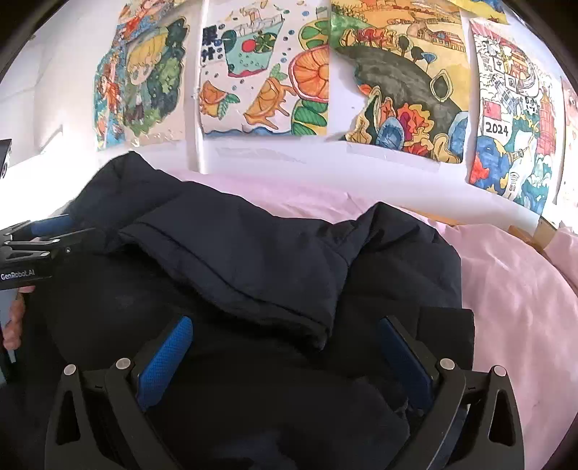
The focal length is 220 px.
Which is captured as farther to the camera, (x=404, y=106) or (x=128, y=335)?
(x=404, y=106)

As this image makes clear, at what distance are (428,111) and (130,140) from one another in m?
0.735

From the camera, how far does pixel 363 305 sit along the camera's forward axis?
14.2cm

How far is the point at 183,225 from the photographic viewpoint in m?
0.137

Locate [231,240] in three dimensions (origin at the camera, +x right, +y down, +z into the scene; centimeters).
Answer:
(-3.7, -0.8, 14.6)

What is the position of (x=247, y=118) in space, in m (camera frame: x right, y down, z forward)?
(-0.074, -0.254, 0.359)

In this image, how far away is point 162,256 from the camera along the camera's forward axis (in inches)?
4.83

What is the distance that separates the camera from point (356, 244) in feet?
0.595

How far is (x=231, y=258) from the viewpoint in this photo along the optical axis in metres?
0.138

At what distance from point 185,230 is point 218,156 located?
1.194 ft

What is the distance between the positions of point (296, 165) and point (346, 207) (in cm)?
14.7

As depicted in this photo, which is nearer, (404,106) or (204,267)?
(204,267)

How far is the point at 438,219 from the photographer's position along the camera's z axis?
0.311 m

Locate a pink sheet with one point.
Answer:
(512, 289)

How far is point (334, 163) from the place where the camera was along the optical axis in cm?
37.5

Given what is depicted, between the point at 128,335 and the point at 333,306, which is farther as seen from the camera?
the point at 333,306

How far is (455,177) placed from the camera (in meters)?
0.304

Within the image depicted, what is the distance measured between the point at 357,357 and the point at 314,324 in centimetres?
3.4
